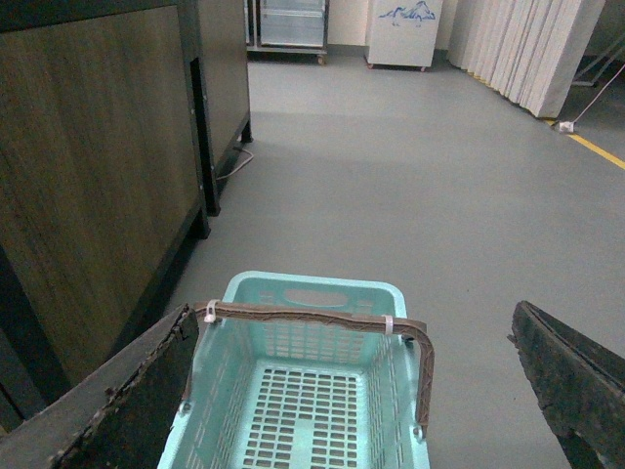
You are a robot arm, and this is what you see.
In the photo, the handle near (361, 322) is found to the right of the gripper.
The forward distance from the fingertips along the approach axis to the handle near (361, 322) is 243 millimeters.
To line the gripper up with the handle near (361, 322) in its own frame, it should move 44 millimeters right and 223 millimeters down.
